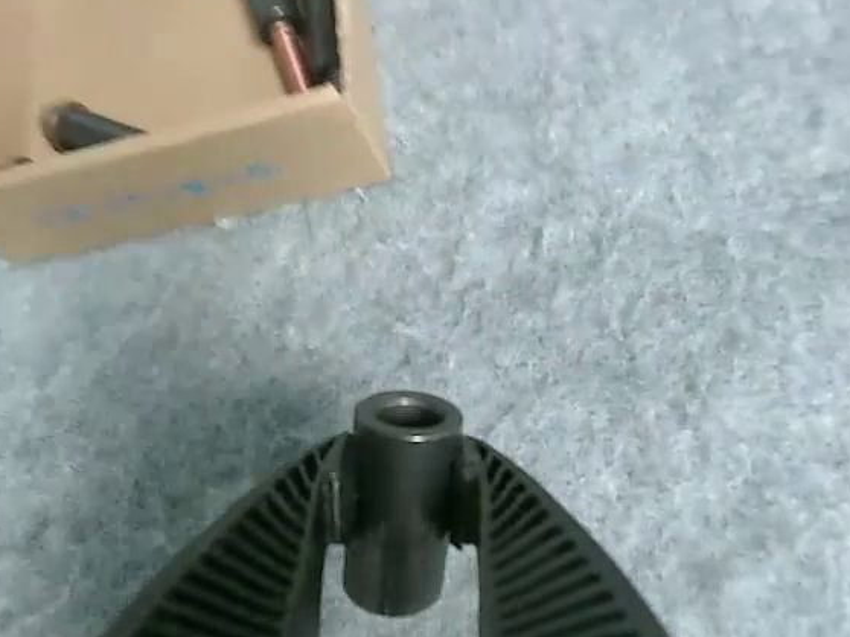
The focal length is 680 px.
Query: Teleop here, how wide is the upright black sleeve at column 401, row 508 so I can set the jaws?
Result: roughly 0.023 m
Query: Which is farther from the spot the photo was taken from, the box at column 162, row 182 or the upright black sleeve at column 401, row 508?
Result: the box
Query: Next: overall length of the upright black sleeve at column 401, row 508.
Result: roughly 0.042 m
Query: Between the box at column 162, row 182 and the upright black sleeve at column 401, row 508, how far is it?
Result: roughly 0.150 m
